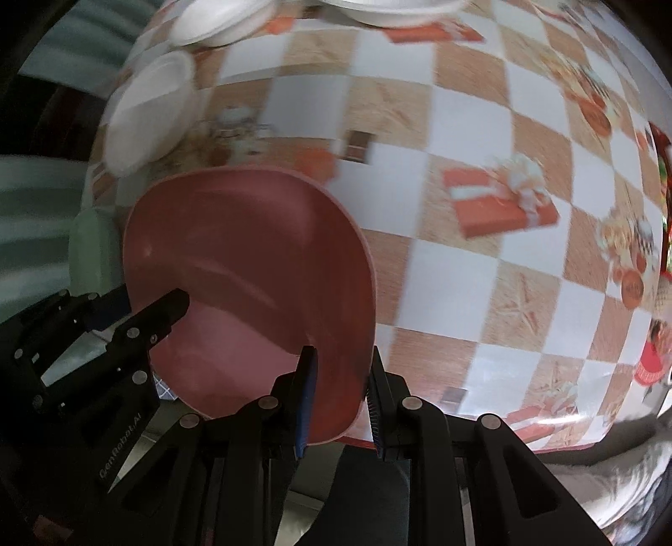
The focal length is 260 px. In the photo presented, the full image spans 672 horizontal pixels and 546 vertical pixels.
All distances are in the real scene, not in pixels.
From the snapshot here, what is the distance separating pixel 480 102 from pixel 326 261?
0.177 m

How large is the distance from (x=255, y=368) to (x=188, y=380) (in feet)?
0.161

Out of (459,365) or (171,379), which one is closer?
(171,379)

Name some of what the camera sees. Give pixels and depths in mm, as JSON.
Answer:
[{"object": "pink plate", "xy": [248, 269], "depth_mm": 139}, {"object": "table", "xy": [462, 209], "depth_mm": 163}]

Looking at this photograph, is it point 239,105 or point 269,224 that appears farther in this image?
point 239,105

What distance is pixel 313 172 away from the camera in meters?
0.173

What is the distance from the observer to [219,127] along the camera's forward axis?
0.181 metres

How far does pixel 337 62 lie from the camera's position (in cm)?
15.1

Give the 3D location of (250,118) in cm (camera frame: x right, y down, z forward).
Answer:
(-7.1, -13.8, 17.4)

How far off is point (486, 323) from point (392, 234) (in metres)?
0.100

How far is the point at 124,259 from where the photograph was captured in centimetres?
11.2

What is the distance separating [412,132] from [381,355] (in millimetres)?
171

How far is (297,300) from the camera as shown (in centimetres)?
14.0

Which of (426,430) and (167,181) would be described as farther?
(167,181)

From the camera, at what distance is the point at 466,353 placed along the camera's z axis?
0.588 ft

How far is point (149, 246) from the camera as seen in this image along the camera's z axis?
0.122 m

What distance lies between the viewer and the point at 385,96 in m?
0.159

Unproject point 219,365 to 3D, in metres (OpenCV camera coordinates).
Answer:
(-0.076, 0.052, 0.150)
